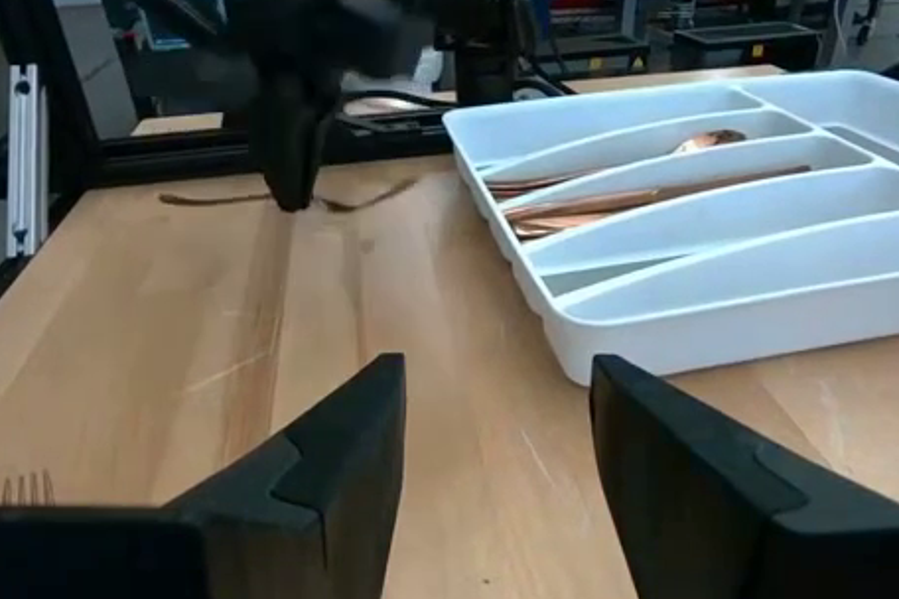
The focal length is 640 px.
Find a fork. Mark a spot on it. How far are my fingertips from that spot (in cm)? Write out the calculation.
Where the fingertips would meet: at (502, 374), depth ≈ 10.9 cm
Fork: at (32, 485), depth ≈ 27.3 cm
Ahead = object depth - fingertip depth = 27.3 - 10.9 = 16.4 cm
Right of the fingertips ≈ -18.7 cm
Down from the fingertips ≈ 7.7 cm
Straight-line distance = √(ahead² + right² + down²) = √(16.4² + (-18.7)² + 7.7²) = 26.0 cm
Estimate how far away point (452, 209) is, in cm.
47.8
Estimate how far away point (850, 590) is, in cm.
4.8
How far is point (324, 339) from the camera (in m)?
0.351
